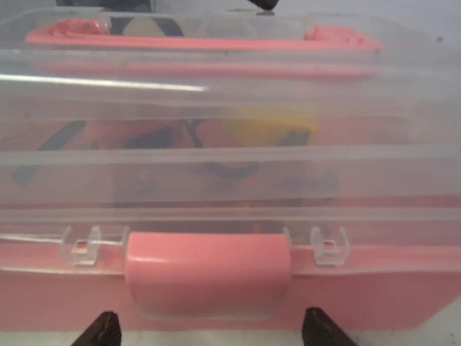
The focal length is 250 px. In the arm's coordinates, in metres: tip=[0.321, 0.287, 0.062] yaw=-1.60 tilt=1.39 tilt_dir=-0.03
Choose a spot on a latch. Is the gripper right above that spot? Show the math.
Latch: pixel (206, 271)
Where the gripper would land: (211, 326)
Error right in the picture ~ -0.003 m
Error up in the picture ~ 0.002 m
Picture right, in the arm's axes = (cos(yaw), sin(yaw)) = (cos(-1.60), sin(-1.60)) = (-0.029, -1.000)
Picture up, in the arm's axes = (-sin(yaw), cos(yaw)) = (1.000, -0.029)
Move = error right * picture right + error up * picture up = -0.003 * (-0.029, -1.000) + 0.002 * (1.000, -0.029) = (0.002, 0.003) m
New position = tip + move = (0.321, 0.287) + (0.002, 0.003) = (0.323, 0.290) m
Length of the move = sqrt(0.002**2 + 0.003**2) = 0.004 m
Lined up (within 0.02 m)? 0.004 < 0.02, so yes
